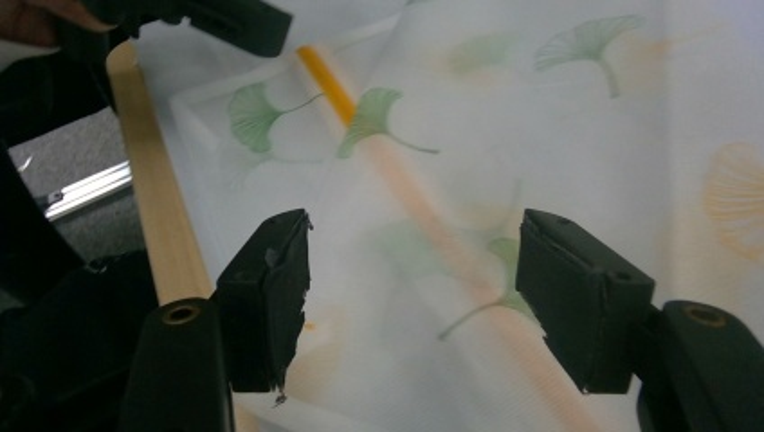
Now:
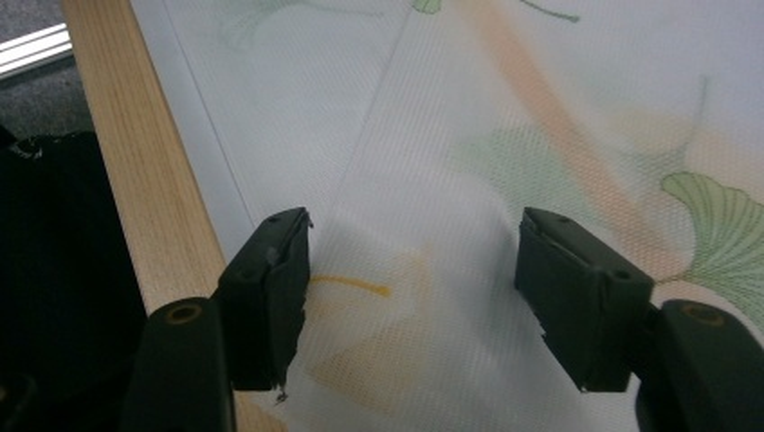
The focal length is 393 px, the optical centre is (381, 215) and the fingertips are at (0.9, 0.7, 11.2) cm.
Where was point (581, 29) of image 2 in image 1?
[440, 158]
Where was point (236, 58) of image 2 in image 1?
[234, 197]
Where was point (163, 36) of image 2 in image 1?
[190, 187]
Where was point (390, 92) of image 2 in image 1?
[322, 208]
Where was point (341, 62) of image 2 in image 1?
[294, 193]
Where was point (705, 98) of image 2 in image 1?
[518, 192]
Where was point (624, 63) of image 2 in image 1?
[467, 176]
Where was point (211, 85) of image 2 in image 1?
[218, 214]
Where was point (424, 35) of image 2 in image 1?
[343, 171]
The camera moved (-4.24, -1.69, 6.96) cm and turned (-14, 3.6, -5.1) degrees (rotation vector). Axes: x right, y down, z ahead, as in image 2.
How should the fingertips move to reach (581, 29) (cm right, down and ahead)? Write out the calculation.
Match in image 1: (440, 158)
Lens distortion: small
Corrected for the turn = (440, 158) rotated by (14, -3.6, 5.1) degrees = (428, 60)
Parallax in x = 428 - 581 = -153 px
Pixels from centre = 428 - 381 = 47 px
Depth = (focal length * move right - pixels from centre * move ahead) / parallax = (393 * (-4.24) - 47 * 6.96) / (-153) = (-1666.32 - 327.12) / (-153) = -1993.44 / (-153) = 13.0 cm
Right of the camera = (x - centre x) * depth / focal length = (581 - 381) * 13.0 / 393 = 6.6 cm
Down from the camera = (y - centre y) * depth / focal length = (29 - 215) * 13.0 / 393 = -6.2 cm
From the fingertips = (right, down, depth) - fingertips = (6.6, -6.2, 13.0) - (0.9, 0.7, 11.2) = (5.7, -6.9, 1.8) cm
Between the fingers? no
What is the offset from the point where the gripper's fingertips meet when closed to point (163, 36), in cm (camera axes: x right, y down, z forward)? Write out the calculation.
Match in image 1: (190, 187)
Lens distortion: small
Corrected for the turn = (190, 187) rotated by (14, -3.6, 5.1) degrees = (155, 64)
Parallax in y = 64 - 36 = 28 px
Pixels from centre = 64 - 215 = -151 px
Depth = (focal length * move down - pixels from centre * move ahead) / parallax = (393 * (-1.69) - (-151) * 6.96) / 28 = (-664.17 - (-1050.96)) / 28 = 386.79 / 28 = 13.8 cm
Right of the camera = (x - centre x) * depth / focal length = (163 - 381) * 13.8 / 393 = -7.7 cm
Down from the camera = (y - centre y) * depth / focal length = (36 - 215) * 13.8 / 393 = -6.3 cm
From the fingertips = (right, down, depth) - fingertips = (-7.7, -6.3, 13.8) - (0.9, 0.7, 11.2) = (-8.6, -7.0, 2.6) cm
Between the fingers? no
